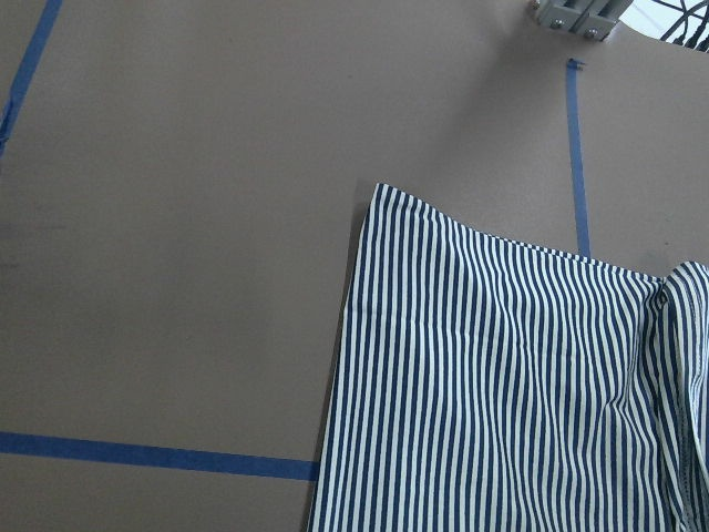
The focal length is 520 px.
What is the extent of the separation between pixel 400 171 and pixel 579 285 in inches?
5.89

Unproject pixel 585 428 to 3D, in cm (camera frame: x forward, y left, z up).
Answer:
(32.6, -14.6, -10.1)

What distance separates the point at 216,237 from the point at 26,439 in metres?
0.147

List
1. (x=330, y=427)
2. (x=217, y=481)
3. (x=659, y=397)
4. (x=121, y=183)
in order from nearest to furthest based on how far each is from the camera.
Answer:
1. (x=217, y=481)
2. (x=330, y=427)
3. (x=121, y=183)
4. (x=659, y=397)

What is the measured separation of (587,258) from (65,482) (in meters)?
0.355

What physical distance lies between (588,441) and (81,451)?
11.61 inches

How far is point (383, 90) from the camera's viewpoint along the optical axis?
1.280ft

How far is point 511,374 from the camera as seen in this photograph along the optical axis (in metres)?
0.330

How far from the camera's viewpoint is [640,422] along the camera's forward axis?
33.9cm

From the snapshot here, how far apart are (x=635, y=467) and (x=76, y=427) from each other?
331mm

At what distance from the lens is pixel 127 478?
0.879 feet

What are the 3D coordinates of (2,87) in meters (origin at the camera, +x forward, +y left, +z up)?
(0.327, 0.225, 0.116)

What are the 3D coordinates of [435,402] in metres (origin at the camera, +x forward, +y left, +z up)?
(0.307, -0.048, -0.080)

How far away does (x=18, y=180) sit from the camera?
30.9cm

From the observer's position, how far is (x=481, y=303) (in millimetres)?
335

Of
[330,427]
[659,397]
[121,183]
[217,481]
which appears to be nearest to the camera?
[217,481]

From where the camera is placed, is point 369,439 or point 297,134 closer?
point 369,439

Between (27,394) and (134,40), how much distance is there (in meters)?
0.243

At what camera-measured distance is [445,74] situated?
408mm

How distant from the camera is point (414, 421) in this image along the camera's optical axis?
303 mm

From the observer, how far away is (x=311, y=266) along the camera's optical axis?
1.079 feet

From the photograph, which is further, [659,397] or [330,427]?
[659,397]

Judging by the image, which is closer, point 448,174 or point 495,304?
point 495,304
